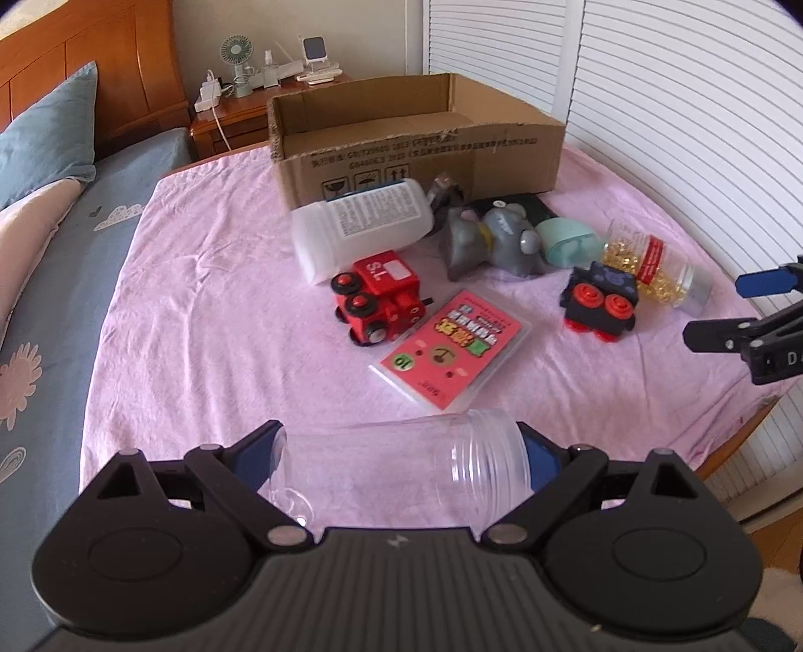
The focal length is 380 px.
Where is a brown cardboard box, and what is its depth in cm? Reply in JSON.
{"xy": [417, 151], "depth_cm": 25.4}
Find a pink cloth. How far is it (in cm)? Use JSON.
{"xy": [211, 301], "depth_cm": 25.4}
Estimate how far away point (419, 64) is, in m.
1.13
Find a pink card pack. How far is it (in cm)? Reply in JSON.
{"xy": [449, 346], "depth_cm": 20.8}
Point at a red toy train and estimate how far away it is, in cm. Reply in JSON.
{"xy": [379, 301], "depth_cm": 21.1}
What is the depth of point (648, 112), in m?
0.43
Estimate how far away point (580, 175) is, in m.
0.36
